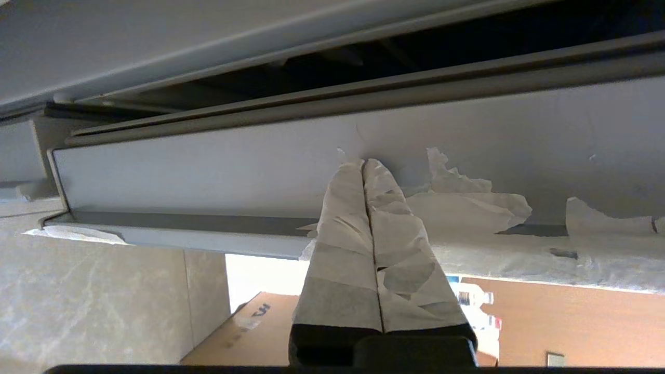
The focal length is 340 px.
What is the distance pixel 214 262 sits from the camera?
136.1 centimetres

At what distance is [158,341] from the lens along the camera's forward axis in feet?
3.750

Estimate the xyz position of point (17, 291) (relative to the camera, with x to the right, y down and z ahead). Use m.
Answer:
(-0.757, 0.239, 0.818)

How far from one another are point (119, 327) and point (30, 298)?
26.0 cm

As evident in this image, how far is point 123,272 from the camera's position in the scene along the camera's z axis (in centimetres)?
104.9

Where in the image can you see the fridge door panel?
(208, 176)

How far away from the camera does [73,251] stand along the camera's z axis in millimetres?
928

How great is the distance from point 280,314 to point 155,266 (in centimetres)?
48.0

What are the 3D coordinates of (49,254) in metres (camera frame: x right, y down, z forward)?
(-0.732, 0.162, 0.876)

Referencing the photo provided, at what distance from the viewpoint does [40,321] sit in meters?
0.854

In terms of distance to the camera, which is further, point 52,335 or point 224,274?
point 224,274

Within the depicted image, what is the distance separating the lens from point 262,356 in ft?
3.709

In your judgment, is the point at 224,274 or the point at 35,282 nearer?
the point at 35,282

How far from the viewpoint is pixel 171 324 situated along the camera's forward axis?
1.189 metres

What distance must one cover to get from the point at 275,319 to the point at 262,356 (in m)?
0.166

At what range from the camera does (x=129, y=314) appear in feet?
3.474

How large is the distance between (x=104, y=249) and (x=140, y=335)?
308 millimetres
